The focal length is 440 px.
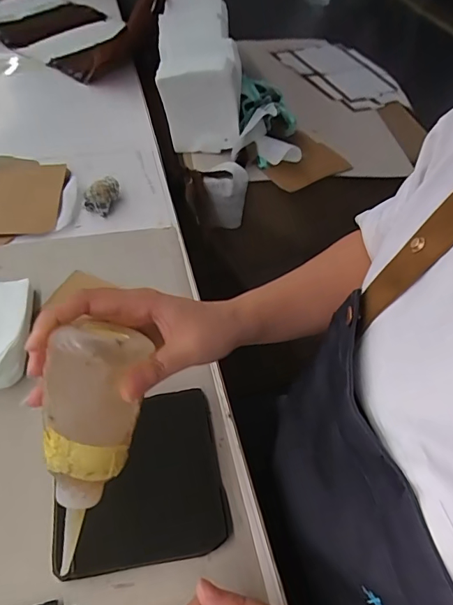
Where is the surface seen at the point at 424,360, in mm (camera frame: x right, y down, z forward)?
(114, 33, 253)

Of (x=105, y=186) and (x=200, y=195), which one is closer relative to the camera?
(x=105, y=186)

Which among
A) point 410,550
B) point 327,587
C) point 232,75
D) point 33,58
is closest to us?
point 410,550

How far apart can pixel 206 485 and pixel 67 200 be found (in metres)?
0.38

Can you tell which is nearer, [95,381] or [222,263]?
[95,381]

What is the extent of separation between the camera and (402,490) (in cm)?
23.5

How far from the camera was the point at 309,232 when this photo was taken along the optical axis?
772 millimetres

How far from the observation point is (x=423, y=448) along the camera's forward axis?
233 mm

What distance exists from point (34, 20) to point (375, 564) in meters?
1.28

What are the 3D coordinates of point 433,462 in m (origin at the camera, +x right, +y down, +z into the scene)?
(0.108, 0.084, 0.226)

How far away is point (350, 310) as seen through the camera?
0.32 meters

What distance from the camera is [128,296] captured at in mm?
298

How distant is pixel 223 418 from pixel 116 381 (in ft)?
0.56

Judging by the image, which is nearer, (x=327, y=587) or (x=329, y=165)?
(x=327, y=587)

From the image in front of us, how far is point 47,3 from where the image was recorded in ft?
3.59

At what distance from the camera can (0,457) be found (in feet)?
1.24

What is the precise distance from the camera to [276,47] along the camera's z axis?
104.0 cm

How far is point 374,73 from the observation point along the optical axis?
961 millimetres

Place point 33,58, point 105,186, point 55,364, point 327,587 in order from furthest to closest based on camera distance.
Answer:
point 33,58
point 105,186
point 327,587
point 55,364

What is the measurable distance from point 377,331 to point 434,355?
0.05 m

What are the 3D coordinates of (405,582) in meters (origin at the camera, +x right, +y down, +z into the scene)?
(0.094, 0.146, 0.222)

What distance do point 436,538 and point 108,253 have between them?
44.0cm

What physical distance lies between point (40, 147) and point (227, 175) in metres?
0.39
